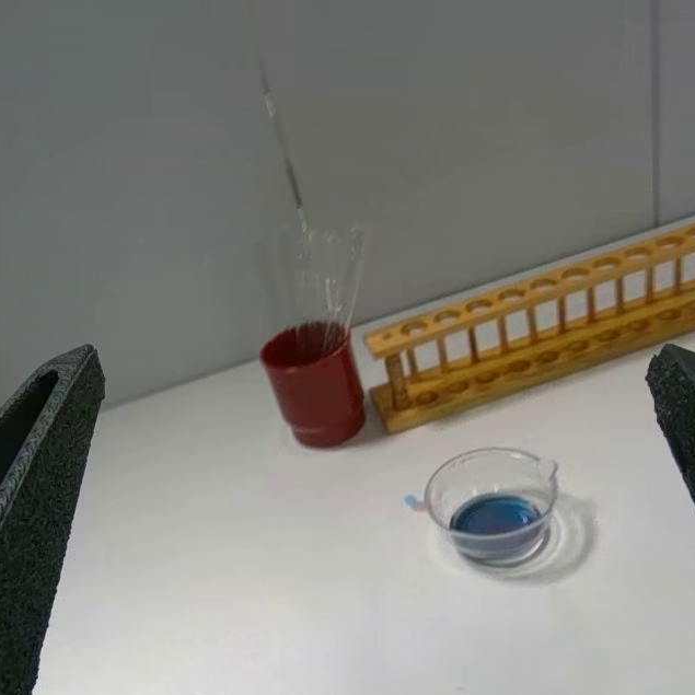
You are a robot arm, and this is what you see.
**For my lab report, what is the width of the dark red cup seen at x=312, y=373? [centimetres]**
7.1 centimetres

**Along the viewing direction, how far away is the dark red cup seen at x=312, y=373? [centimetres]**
58.4 centimetres

